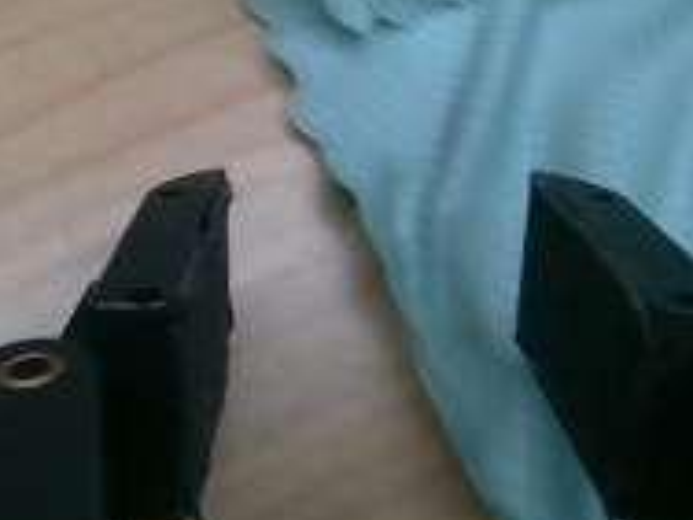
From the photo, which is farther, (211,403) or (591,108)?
(591,108)

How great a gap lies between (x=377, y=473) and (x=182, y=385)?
43 millimetres

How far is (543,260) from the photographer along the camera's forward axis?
0.089m

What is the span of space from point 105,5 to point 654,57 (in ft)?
0.319

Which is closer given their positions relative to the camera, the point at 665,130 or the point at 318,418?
the point at 318,418

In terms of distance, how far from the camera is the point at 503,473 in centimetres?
10.6

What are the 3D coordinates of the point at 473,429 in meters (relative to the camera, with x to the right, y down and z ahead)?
(0.016, 0.022, 0.109)

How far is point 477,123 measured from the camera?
0.432 feet

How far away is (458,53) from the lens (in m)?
0.140

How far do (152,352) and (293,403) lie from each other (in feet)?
0.134

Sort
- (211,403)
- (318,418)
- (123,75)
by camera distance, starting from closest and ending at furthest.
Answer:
(211,403)
(318,418)
(123,75)

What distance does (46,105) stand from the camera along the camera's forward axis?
0.125 metres

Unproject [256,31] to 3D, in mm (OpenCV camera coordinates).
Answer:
(-16, -40, 137)

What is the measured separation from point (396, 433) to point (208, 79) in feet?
0.212

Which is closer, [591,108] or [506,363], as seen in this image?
[506,363]

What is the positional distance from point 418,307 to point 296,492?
3.0cm

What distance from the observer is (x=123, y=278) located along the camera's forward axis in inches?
2.96

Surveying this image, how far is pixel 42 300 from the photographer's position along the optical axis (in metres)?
0.111

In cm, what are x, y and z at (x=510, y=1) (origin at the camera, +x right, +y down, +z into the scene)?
(2.9, -4.6, 14.1)

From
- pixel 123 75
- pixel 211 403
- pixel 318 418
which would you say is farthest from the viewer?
pixel 123 75

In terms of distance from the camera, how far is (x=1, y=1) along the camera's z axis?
5.24 inches

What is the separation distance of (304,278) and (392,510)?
0.034 meters

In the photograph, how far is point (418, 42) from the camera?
14.0 centimetres
